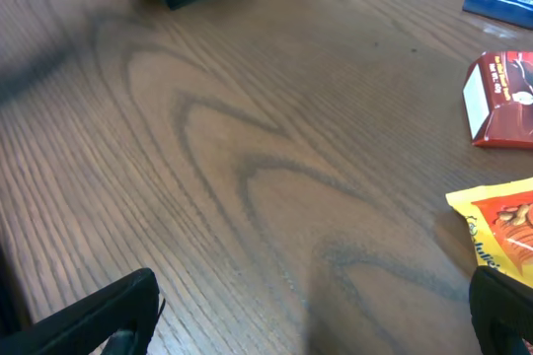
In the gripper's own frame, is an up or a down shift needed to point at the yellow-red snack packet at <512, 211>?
down

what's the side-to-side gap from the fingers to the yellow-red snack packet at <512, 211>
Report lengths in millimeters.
119 mm to the right

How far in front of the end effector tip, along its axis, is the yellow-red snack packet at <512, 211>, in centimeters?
about 9.0 cm

